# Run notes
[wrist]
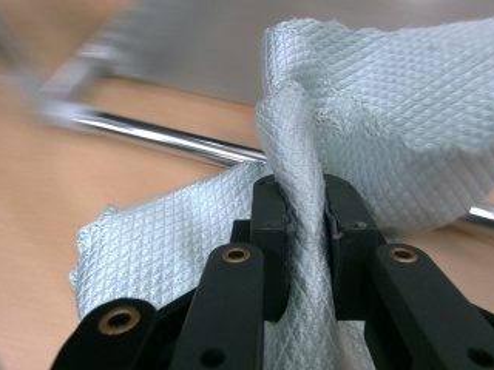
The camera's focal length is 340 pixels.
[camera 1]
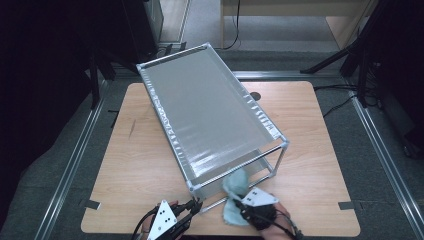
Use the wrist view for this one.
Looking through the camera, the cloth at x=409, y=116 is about 123 mm away.
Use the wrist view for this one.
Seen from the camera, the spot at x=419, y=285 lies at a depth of 59 mm.
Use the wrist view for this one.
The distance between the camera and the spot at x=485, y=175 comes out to 108 mm.
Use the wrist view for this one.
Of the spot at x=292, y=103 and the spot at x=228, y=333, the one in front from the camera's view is the spot at x=228, y=333.
